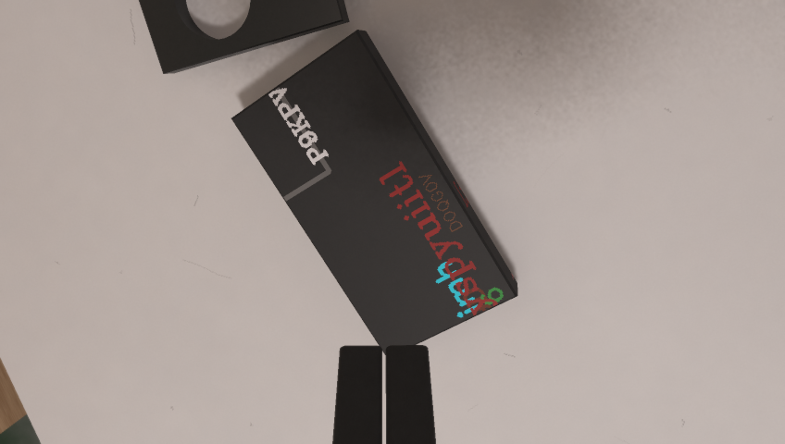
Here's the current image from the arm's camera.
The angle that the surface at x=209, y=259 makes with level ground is 0°.
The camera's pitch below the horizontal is 70°.
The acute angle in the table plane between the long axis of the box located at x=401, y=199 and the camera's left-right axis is 58°.
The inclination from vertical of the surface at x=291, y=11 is 90°.
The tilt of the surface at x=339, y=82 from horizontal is 0°.
